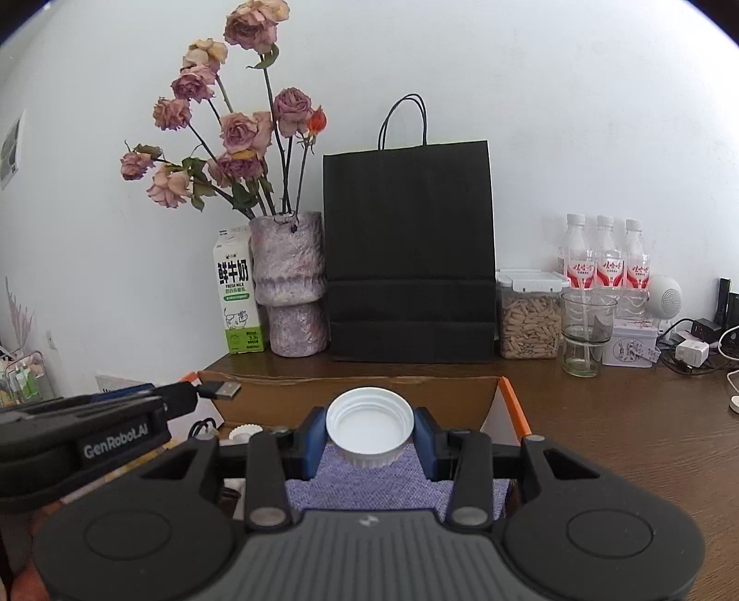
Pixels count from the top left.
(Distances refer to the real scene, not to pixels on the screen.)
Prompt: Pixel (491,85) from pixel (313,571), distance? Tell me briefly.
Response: About 67.1 cm apart.

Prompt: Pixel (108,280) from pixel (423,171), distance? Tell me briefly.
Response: About 93.1 cm apart.

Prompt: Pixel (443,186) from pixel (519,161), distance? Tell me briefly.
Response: About 18.4 cm apart.

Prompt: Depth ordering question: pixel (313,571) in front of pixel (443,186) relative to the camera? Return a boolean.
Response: true

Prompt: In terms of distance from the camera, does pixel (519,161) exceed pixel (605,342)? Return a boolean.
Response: true

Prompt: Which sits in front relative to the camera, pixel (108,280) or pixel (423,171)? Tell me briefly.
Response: pixel (423,171)

